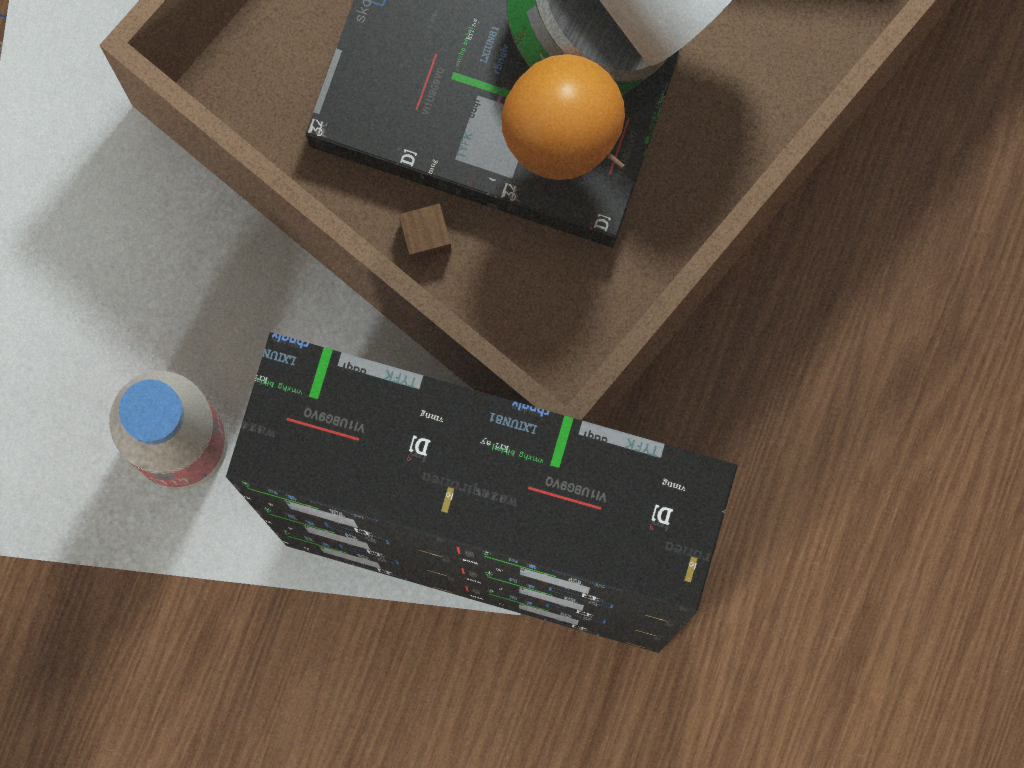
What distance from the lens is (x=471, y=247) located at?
4.781 ft

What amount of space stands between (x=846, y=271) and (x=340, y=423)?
1.357 ft

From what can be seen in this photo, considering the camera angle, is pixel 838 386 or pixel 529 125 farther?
pixel 838 386

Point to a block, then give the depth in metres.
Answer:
(425, 233), 1.436 metres

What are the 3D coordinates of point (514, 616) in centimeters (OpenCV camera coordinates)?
(0.1, 12.1, 143.1)

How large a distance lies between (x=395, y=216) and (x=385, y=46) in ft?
0.29

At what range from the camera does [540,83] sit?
133.9 centimetres

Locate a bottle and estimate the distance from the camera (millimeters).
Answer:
[168, 430], 1324 millimeters

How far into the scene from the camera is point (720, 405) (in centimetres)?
144.8

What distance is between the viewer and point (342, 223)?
1340 millimetres

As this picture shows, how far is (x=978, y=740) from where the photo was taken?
1.42 m

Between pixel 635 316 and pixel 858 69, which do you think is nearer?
pixel 858 69

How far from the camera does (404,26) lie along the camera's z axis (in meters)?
1.45

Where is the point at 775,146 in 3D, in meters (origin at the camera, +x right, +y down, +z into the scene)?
(0.140, -0.126, 1.466)

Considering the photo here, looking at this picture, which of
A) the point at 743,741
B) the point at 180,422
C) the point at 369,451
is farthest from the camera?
the point at 743,741

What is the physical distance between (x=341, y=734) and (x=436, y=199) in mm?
285

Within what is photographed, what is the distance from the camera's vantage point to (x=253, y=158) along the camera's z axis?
134.5cm

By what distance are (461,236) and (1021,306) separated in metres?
0.30

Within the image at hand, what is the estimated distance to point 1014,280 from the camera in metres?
1.46
